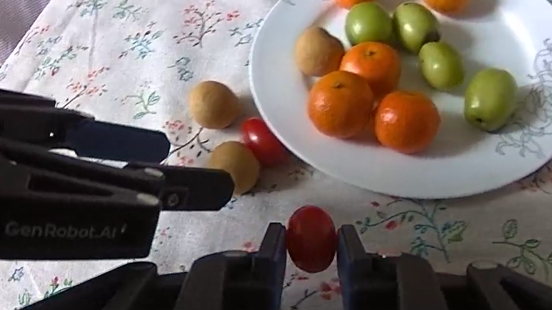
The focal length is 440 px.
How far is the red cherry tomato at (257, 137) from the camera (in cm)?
23.9
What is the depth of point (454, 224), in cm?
19.2
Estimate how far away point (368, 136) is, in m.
0.219
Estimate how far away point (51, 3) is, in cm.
38.8
